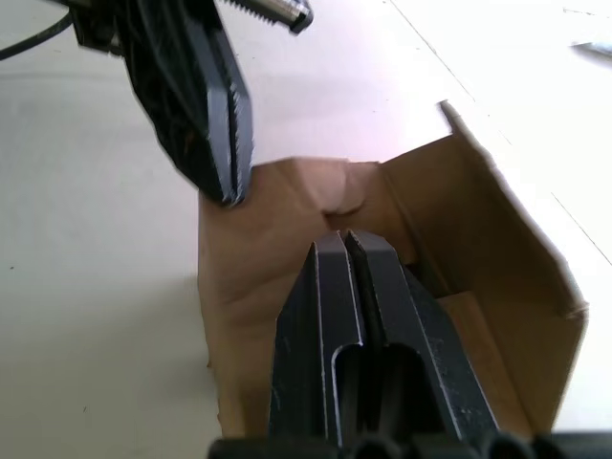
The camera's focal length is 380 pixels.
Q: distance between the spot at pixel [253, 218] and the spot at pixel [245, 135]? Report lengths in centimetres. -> About 2.5 centimetres.
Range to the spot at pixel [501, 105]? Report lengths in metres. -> I'd say 0.307 metres.
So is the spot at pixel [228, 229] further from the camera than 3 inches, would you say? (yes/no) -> Yes
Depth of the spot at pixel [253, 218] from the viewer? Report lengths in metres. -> Close to 0.109 metres.
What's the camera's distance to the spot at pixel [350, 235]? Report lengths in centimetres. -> Close to 10.0 centimetres.
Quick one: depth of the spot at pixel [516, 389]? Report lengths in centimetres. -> Depth: 8.6 centimetres.
